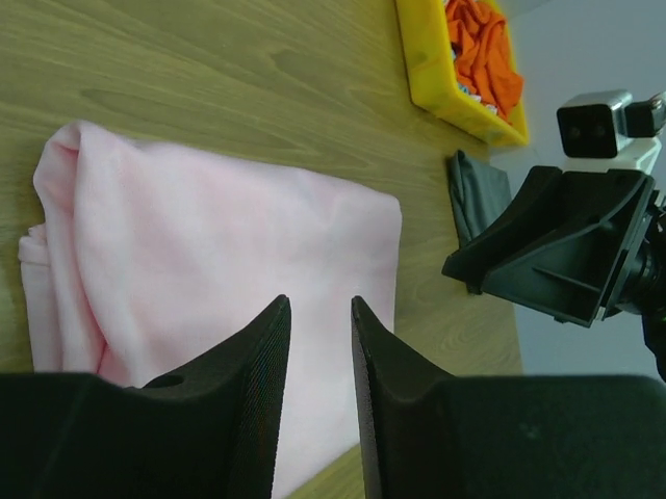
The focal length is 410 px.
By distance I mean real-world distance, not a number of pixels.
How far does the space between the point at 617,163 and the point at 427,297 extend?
238 mm

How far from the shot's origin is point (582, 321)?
244mm

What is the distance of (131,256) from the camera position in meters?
0.181

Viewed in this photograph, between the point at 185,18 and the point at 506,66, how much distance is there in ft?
1.829

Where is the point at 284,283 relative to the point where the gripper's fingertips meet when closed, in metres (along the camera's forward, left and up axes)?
(0.107, 0.026, 0.001)

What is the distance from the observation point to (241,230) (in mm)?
233

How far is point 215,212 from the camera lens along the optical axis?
220 mm

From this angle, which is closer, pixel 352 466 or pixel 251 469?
pixel 251 469

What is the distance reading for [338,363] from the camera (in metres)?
0.290

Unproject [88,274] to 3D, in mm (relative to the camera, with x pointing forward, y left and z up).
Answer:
(166, 101, -8)

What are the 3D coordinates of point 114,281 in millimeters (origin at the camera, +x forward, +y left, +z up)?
(174, 95, -11)

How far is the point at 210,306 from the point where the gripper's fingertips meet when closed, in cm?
8.4

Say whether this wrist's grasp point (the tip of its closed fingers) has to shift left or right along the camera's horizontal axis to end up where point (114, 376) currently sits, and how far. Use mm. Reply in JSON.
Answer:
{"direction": "left", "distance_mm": 87}

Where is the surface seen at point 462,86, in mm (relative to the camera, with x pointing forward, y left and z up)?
(557, -174, 231)

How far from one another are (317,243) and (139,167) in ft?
0.417

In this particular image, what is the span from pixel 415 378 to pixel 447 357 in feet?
1.449

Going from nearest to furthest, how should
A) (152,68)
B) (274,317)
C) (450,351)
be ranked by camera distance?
(274,317) < (152,68) < (450,351)

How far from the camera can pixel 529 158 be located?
29.71 inches

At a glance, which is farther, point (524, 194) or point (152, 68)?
point (524, 194)

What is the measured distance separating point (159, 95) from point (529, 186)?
0.835 feet

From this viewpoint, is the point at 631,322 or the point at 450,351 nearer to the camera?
the point at 450,351

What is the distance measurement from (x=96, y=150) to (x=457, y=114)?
48.6cm

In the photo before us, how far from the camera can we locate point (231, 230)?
22.8cm

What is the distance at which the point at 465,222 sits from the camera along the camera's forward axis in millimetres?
564

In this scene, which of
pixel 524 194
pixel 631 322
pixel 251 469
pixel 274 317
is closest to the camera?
pixel 251 469

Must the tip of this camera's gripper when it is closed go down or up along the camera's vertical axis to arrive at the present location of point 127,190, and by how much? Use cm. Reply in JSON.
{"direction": "up", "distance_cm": 4.7}

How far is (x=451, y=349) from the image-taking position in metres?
0.499
